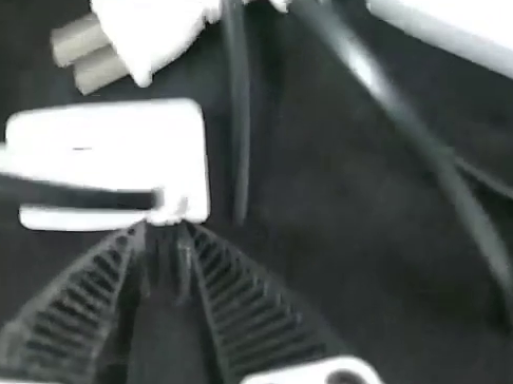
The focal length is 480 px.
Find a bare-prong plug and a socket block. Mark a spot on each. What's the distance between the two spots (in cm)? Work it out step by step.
Bare-prong plug: pixel (144, 19), depth: about 11.6 cm
Socket block: pixel (112, 156), depth: about 12.9 cm
Difference across the image: about 3.5 cm
Depth difference = 12.9 - 11.6 = 1.3 cm
Total distance = sqrt(difference across the image^2 + depth difference^2) = sqrt(3.5^2 + 1.3^2) = 3.7 cm
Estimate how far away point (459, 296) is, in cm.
14.0
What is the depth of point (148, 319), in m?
0.143
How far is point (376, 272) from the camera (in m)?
0.139
